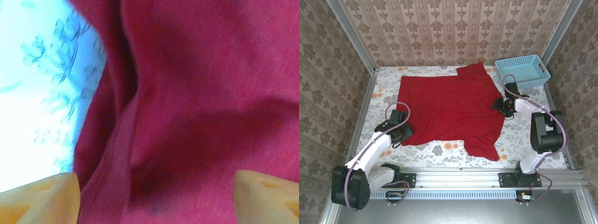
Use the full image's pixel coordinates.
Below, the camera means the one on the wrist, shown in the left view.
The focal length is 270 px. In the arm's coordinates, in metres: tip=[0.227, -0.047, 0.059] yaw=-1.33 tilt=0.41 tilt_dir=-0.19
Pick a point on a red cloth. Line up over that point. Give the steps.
Red cloth: at (224, 56)
Spot straight below the gripper: (138, 142)
Gap right in the image ≈ 0.048 m
Gap up in the image ≈ 0.044 m
Image right, in the arm's axes = (cos(yaw), sin(yaw)) = (cos(-1.33), sin(-1.33)) = (0.238, -0.971)
Image up, in the arm's axes = (-sin(yaw), cos(yaw)) = (0.971, 0.238)
Move = gap right · image right + gap up · image up = 0.048 · (0.238, -0.971) + 0.044 · (0.971, 0.238) = (0.054, -0.036) m
New position = tip + move = (0.227, -0.047) + (0.054, -0.036) = (0.281, -0.083) m
Distance to move = √(0.054² + (-0.036)²) = 0.065 m
Lined up before the move (within 0.02 m)? 0.065 ≥ 0.02, so no
